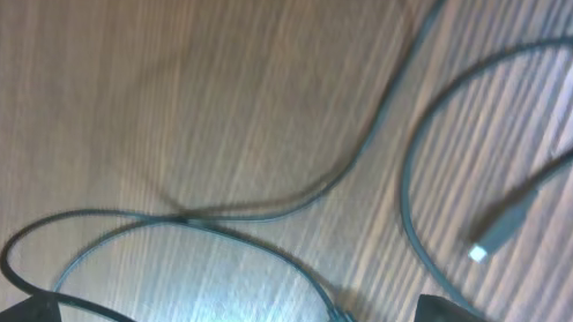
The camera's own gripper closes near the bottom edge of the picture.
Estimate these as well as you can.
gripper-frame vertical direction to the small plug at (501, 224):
down
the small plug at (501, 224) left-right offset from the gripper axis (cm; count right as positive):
12.2
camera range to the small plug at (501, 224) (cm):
17.4
